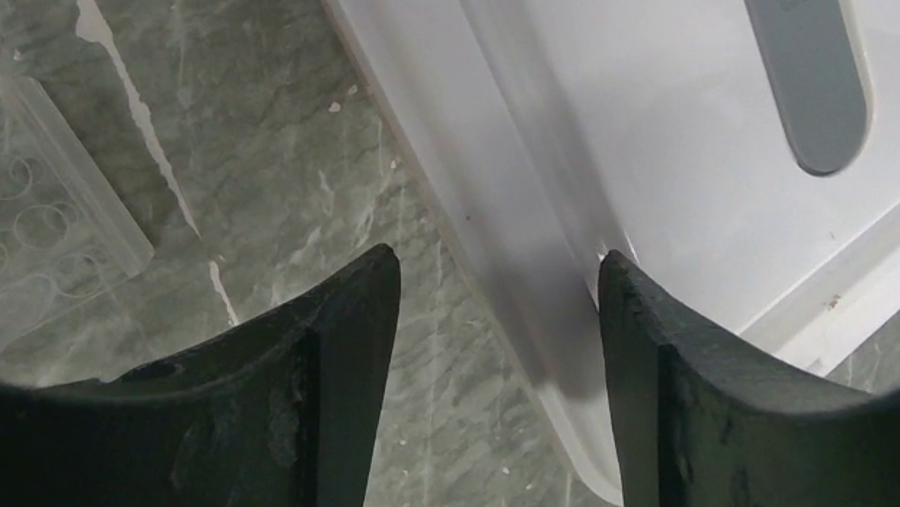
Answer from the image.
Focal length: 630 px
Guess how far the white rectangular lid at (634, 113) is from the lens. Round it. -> approximately 0.15 metres
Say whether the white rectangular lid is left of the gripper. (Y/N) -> N
